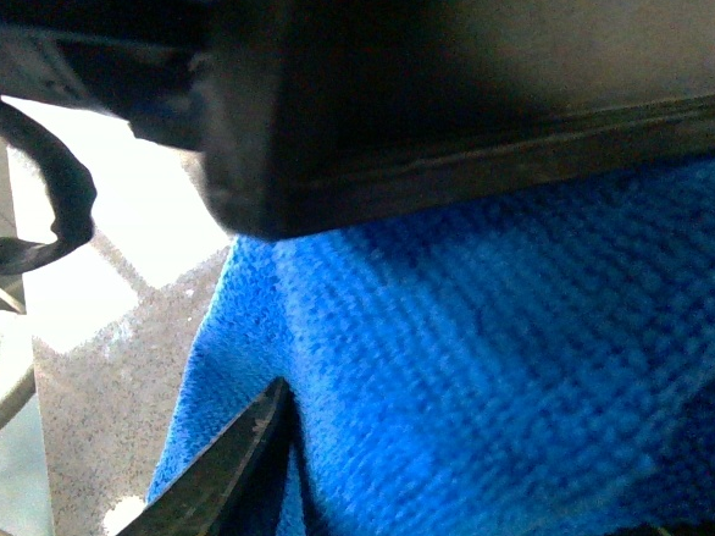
the surface at <222, 375> vs the surface at <327, 132>, which is further away
=> The surface at <222, 375>
Could you estimate how far the surface at <683, 454> is from the camera?
=> Roughly 61 mm
Compute the depth of the surface at <262, 364> in camera coordinates.
=> Roughly 106 mm
So how far away from us is the surface at <434, 362> in this picture?
=> Roughly 63 mm
Depth of the surface at <575, 258> from the viewer?
=> Roughly 62 mm
